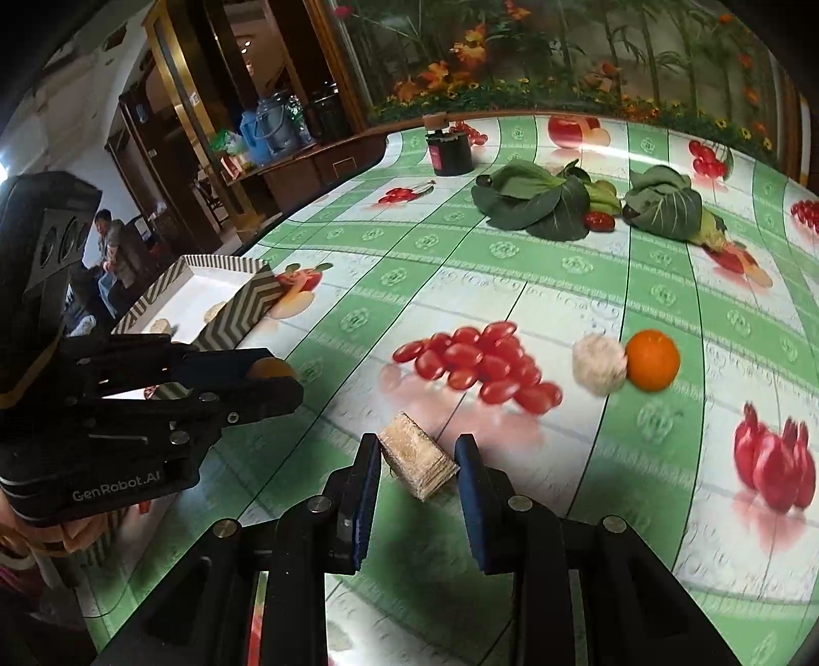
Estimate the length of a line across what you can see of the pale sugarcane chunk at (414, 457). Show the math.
Actual span: about 3.1 cm
Endpoints: (385, 426), (442, 487)
Span in pixels = sqrt((442 - 385)^2 + (487 - 426)^2) = 83 px
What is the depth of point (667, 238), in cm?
19.6
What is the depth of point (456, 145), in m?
0.335
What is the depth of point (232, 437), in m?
0.177
